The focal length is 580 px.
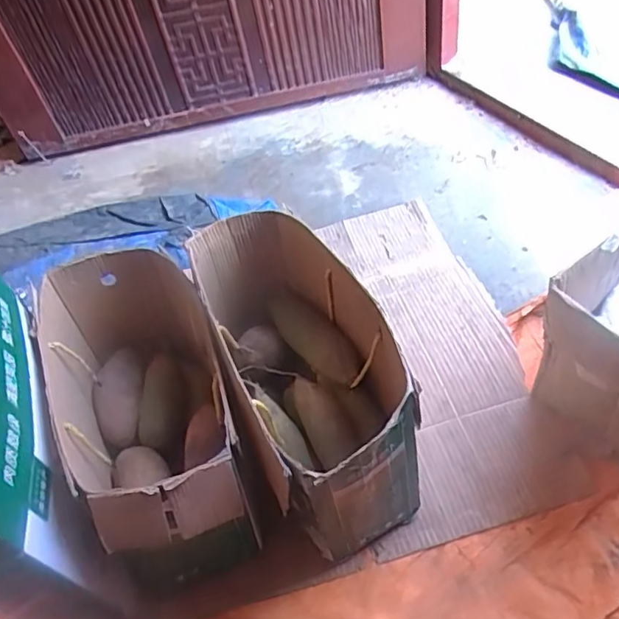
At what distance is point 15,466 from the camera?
0.526 metres

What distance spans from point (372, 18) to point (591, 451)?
1.097 meters

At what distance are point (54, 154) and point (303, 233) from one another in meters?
0.855

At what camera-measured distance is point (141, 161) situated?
1360mm

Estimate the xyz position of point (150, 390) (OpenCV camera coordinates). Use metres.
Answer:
(-0.218, 0.111, 0.801)

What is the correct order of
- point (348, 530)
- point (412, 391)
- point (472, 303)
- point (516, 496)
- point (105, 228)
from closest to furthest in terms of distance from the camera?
point (412, 391) < point (348, 530) < point (516, 496) < point (472, 303) < point (105, 228)

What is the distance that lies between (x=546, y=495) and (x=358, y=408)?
10.66 inches

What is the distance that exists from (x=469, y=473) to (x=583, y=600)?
7.62 inches

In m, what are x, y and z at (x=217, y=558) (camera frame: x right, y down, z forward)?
(-0.112, 0.303, 0.701)

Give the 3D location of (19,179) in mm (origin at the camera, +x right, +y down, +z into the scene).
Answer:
(-658, -295, 1341)

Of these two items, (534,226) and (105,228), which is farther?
(105,228)

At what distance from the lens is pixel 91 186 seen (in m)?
1.374

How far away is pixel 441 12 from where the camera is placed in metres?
1.294

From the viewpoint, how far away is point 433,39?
4.387ft

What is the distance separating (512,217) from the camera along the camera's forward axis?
1.086 meters

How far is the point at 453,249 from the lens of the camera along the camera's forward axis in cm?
104.8

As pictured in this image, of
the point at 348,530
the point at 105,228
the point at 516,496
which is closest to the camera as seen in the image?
the point at 348,530

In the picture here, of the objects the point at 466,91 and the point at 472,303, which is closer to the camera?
the point at 472,303

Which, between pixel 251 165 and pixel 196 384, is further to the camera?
pixel 251 165

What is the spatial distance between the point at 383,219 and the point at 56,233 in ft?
2.155

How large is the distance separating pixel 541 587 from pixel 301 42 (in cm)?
116.4

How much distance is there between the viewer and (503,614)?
25.82 inches

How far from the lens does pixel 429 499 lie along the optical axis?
2.467 ft
